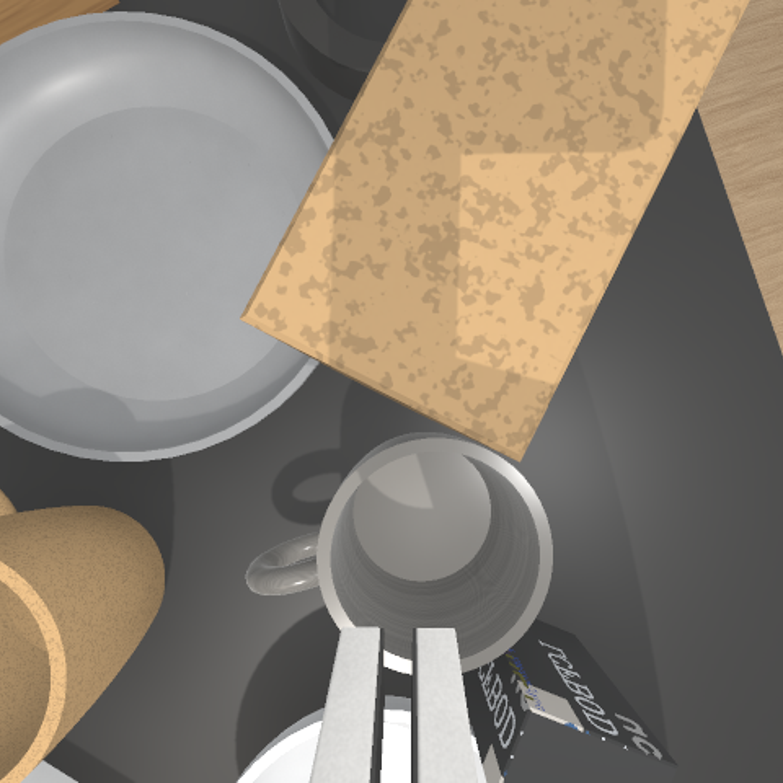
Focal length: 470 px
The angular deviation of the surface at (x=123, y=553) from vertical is 6°.
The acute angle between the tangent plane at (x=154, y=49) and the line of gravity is 35°.
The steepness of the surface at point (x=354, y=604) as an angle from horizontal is 89°.
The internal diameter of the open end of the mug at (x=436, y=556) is 7.5 cm.
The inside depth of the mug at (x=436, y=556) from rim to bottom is 6.6 cm.
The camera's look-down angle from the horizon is 89°.
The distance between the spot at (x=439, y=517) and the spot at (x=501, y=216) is 19.4 cm.
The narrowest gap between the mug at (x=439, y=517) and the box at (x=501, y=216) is 0.6 cm.
